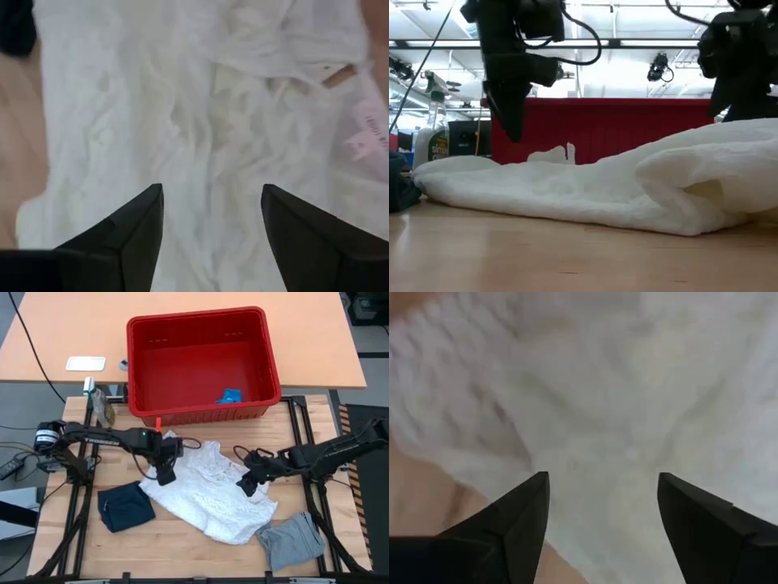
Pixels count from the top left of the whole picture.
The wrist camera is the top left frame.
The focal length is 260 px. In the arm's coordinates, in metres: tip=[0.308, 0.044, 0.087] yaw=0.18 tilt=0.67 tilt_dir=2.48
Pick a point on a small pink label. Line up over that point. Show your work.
Small pink label: at (367, 134)
Spot straight below the gripper: (265, 186)
Offset right in the picture ≈ 0.067 m
Offset up in the picture ≈ 0.035 m
Picture right, in the arm's axes = (cos(yaw), sin(yaw)) = (cos(0.18), sin(0.18)) = (0.984, 0.179)
Picture up, in the arm's axes = (-sin(yaw), cos(yaw)) = (-0.179, 0.984)
Move = offset right * picture right + offset up * picture up = 0.067 * (0.984, 0.179) + 0.035 * (-0.179, 0.984) = (0.060, 0.046) m
Target = tip + move = (0.308, 0.044) + (0.060, 0.046) = (0.368, 0.090) m
Distance to move = sqrt(0.060^2 + 0.046^2) = 0.076 m
Lined up already (within 0.02 m)? 0.076 >= 0.02, so no
